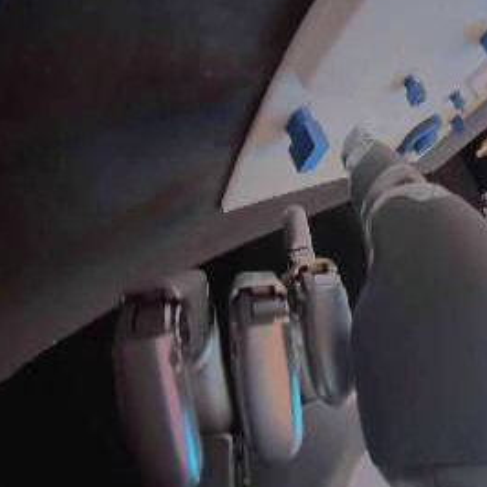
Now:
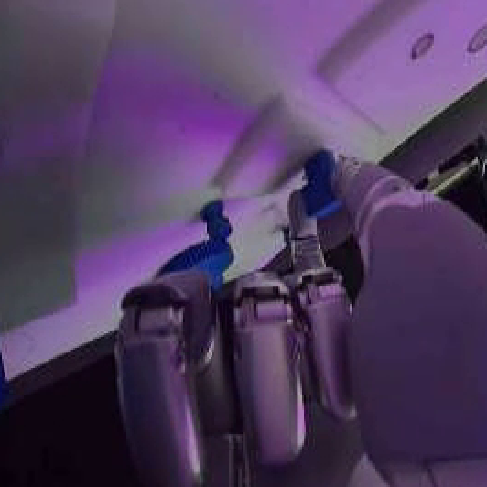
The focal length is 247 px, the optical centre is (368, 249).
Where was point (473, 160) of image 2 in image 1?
out of view
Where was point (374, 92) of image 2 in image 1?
out of view
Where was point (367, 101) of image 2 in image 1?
out of view
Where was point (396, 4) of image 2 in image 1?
out of view
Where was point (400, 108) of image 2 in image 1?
out of view
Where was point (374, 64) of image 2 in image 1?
out of view
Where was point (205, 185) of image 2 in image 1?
[463, 79]
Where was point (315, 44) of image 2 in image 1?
out of view
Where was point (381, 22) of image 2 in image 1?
out of view
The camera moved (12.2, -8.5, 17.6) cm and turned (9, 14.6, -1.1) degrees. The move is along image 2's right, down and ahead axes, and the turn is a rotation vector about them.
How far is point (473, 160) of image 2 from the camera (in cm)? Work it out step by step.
In image 1: out of view, so can't triangulate
Depth: about 139.8 cm
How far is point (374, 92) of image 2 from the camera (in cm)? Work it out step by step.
In image 1: out of view, so can't triangulate
Depth: about 11.9 cm
